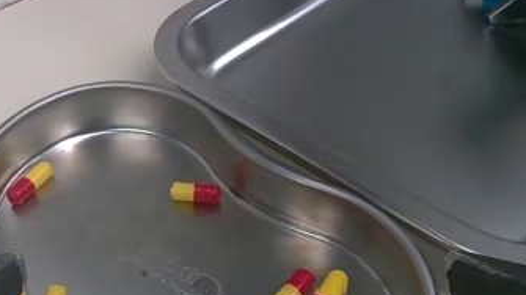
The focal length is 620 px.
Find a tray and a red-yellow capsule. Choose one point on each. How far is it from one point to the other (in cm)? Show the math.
Tray: pixel (151, 267), depth ≈ 22.7 cm
Red-yellow capsule: pixel (18, 193), depth ≈ 24.3 cm
Gap in the image plane ≈ 6.0 cm
Depth gap = 24.3 − 22.7 = 1.6 cm
Straight-line distance = √(gap in the image plane² + depth gap²) = √(6.0² + 1.6²) = 6.2 cm
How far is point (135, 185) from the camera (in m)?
0.252
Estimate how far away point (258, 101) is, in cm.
28.6
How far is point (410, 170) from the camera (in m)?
0.254
